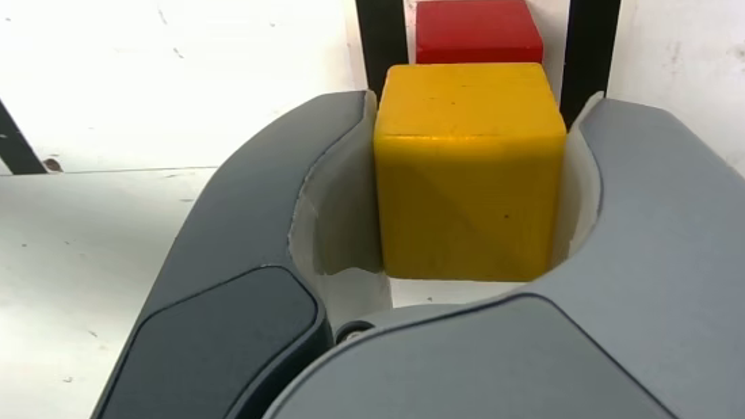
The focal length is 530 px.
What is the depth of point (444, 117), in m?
0.11
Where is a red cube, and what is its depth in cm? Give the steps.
Position in the image: (478, 31)
Endpoints: (416, 30), (538, 30)
Size in pixels = 538 - 416 = 122 px
Physical size ≈ 4.0 cm
Distance = focal length · physical size / size in pixels = 530 · 4.0 / 122 = 17.4 cm
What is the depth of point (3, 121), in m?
0.25
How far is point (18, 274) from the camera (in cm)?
31.9
